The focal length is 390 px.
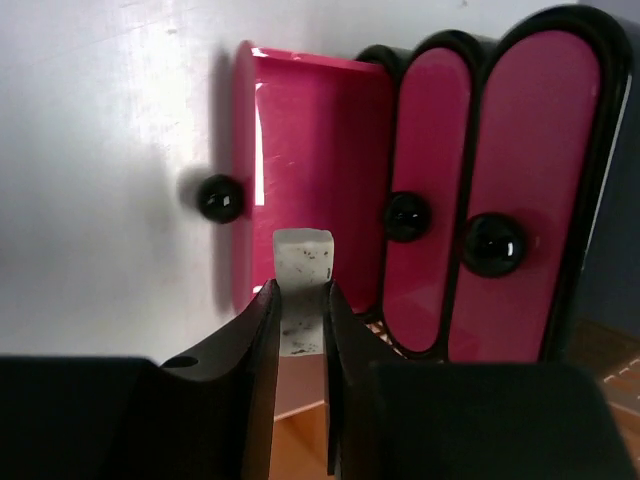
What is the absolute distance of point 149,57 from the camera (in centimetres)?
21.6

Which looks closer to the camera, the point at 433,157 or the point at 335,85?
the point at 433,157

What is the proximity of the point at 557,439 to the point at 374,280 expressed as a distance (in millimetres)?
286

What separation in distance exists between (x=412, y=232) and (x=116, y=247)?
17.5 centimetres

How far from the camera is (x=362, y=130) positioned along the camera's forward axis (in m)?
0.286

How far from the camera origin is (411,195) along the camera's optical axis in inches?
8.62

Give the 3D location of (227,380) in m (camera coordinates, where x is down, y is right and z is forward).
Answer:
(0.019, -0.013, 0.056)

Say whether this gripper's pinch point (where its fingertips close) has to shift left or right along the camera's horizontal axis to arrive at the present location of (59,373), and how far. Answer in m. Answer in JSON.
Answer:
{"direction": "left", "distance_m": 0.016}

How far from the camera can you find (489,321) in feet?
0.657

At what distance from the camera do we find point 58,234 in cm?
21.7

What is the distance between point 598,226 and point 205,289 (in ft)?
0.747

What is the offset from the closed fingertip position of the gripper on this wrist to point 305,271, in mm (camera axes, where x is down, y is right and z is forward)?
(-8, 1, -11)

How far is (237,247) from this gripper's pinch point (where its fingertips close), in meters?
0.121

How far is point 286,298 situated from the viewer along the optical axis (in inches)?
5.58

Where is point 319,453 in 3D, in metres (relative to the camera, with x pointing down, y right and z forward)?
(0.159, -0.001, 0.299)

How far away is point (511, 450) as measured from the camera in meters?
0.029

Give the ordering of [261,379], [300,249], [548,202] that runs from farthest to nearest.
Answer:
[548,202] → [300,249] → [261,379]

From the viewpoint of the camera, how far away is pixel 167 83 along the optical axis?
0.736ft

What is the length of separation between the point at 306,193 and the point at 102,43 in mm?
149

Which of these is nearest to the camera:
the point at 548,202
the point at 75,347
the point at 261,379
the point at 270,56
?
the point at 261,379

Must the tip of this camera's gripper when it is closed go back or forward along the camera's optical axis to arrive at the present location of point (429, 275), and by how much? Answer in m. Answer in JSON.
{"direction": "forward", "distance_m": 0.082}

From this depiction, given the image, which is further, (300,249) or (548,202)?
(548,202)

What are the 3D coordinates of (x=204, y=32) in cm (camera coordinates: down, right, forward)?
(-12.5, -6.8, 22.7)

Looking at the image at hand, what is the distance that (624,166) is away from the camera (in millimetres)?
158

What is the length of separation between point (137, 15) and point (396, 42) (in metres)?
0.182

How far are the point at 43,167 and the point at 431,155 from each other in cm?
20.8

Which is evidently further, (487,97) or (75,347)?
(75,347)
